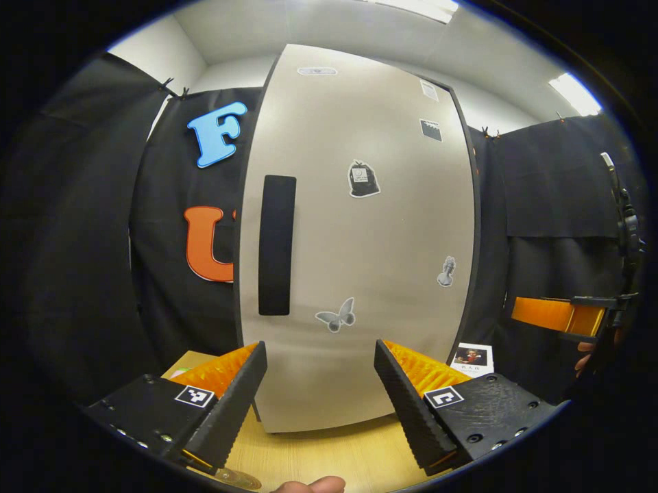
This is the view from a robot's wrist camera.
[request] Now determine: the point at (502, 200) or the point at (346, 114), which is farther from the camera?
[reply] Of the pair the point at (502, 200) and the point at (346, 114), the one farther out is the point at (502, 200).
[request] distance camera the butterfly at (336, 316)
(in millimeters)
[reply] In this image, the depth of the butterfly at (336, 316) is roughly 218 mm.
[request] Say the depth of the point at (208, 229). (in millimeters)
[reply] The point at (208, 229) is at a depth of 651 mm.
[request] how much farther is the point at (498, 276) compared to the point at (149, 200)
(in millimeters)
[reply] Along the optical axis, the point at (498, 276) is offset behind the point at (149, 200) by 375 mm.
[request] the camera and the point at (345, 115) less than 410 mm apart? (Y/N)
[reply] Y
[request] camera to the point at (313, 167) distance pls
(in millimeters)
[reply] The distance from the camera to the point at (313, 167) is 203 mm.
